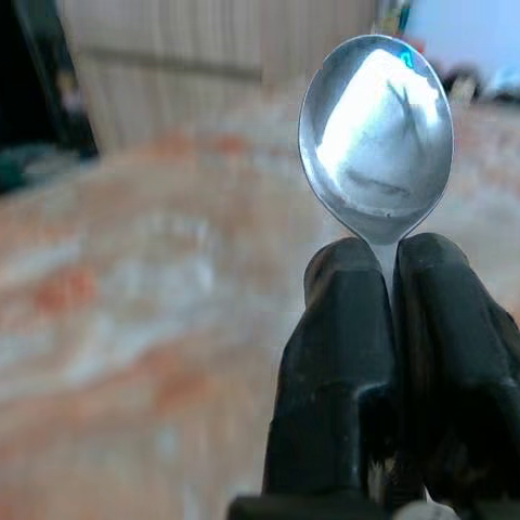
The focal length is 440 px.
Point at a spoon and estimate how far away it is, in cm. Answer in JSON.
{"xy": [375, 135], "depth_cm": 11.3}
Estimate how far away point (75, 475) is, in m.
0.20
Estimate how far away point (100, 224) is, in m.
0.38
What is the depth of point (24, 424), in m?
0.22
